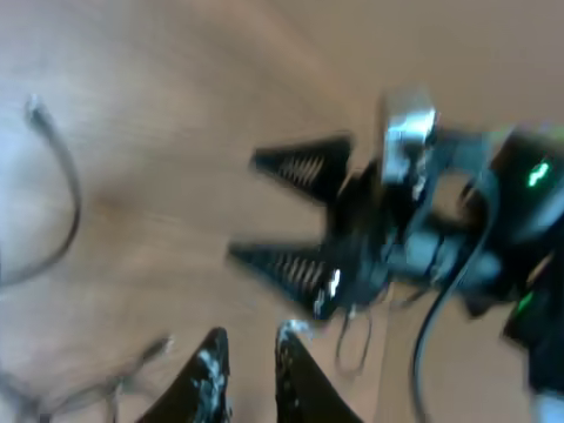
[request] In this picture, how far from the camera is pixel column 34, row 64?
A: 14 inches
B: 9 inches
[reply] A
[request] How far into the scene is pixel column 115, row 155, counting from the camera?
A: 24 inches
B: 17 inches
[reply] B
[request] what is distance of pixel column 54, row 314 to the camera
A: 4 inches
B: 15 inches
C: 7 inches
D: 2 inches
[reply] B
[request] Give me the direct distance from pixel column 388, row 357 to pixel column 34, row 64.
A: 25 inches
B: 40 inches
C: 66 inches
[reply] B
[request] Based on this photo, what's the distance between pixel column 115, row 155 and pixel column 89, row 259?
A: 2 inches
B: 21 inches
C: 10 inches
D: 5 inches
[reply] D
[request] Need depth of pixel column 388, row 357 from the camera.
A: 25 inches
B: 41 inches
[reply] B
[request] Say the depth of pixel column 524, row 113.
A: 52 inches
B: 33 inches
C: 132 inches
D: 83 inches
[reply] B
